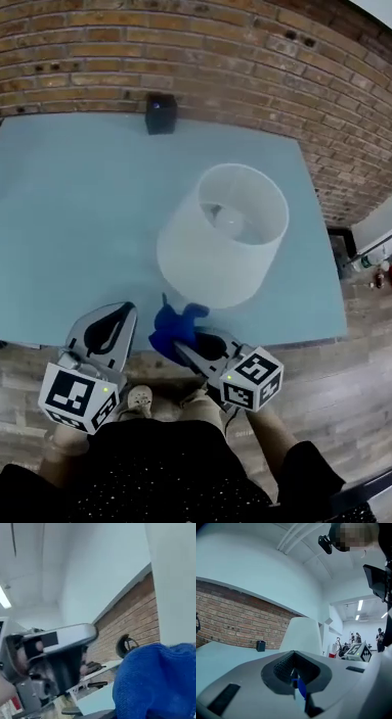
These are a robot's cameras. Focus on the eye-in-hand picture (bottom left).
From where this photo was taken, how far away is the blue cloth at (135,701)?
7.8 cm
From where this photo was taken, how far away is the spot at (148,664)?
8.8 cm
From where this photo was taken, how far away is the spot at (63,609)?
383.6 cm
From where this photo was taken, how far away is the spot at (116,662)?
169.2 cm
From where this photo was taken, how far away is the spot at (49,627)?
421.2 cm
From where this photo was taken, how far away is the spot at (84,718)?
7.4 cm
